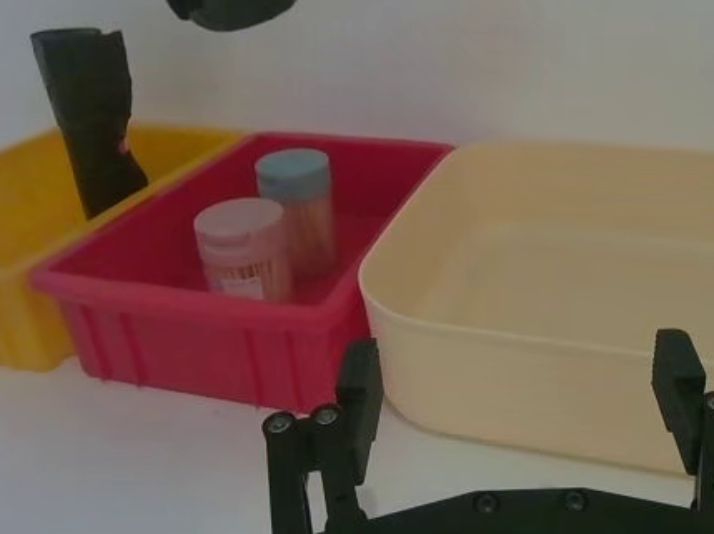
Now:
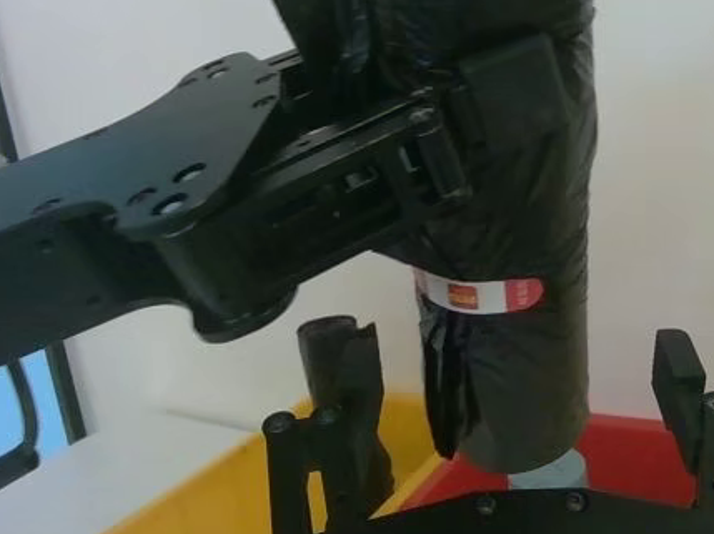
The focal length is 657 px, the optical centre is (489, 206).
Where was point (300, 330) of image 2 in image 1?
[34, 35]
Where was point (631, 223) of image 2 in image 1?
out of view
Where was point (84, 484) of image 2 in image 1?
out of view
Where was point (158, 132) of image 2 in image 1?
out of view
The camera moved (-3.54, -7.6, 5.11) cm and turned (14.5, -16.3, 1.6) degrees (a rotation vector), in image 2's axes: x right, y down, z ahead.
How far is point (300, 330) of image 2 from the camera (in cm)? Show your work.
Match in image 1: (34, 35)
Lens distortion: small
Without the rotation = (34, 35) rotated by (-14.5, 16.3, -1.6) degrees = (277, 225)
Parallax in y = 225 - 330 = -105 px
Pixels from centre = 225 - 206 = 19 px
Depth = (focal length · move down - pixels from centre · move ahead) / parallax = (657 · (-7.6) - 19 · 5.11) / (-105) = (-4993.2 - 97.09) / (-105) = -5090.29 / (-105) = 48.5 cm
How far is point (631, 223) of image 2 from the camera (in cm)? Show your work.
Match in image 1: out of view, so can't triangulate
Estimated depth ≈ 45.7 cm
